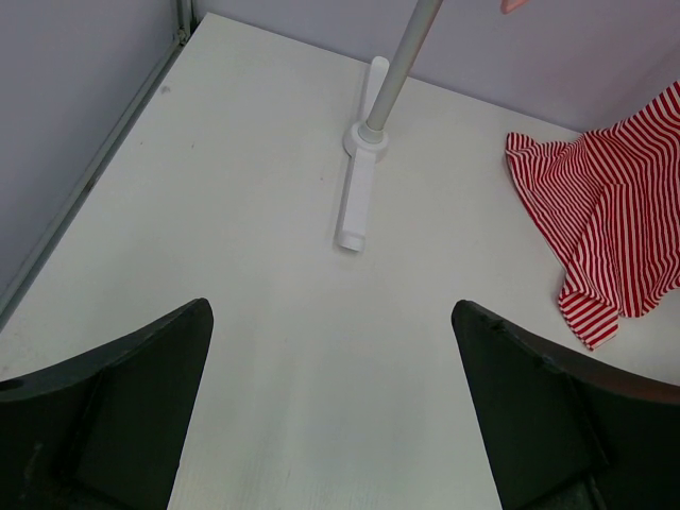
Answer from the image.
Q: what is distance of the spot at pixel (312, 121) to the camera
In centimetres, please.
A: 59.6 centimetres
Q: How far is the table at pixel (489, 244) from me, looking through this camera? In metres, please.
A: 0.556 metres
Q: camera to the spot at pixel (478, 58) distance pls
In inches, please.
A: 26.0 inches
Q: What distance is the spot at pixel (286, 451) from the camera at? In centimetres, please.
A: 37.7 centimetres
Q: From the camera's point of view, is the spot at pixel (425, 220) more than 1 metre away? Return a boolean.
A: false
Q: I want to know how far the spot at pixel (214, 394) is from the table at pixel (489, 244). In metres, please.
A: 0.389 metres
